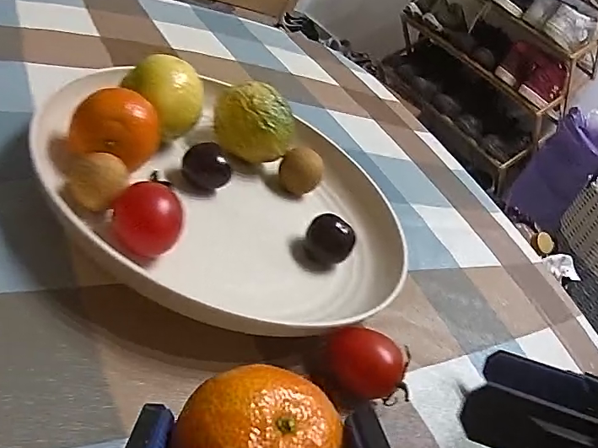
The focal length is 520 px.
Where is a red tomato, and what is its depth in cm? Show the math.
Position in the image: (147, 211)
Endpoints: (148, 180), (148, 257)
Apparent size = 257 − 180 = 77 px
Physical size ≈ 3.1 cm
Distance from the camera = focal length × physical size / apparent size = 520 × 3.1 / 77 = 20.9 cm
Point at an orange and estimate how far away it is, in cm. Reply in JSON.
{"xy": [255, 447], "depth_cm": 10.5}
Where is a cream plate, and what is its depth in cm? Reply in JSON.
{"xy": [231, 272], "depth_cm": 23.4}
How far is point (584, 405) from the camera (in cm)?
20.9
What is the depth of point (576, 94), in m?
1.509
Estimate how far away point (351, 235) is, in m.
0.259
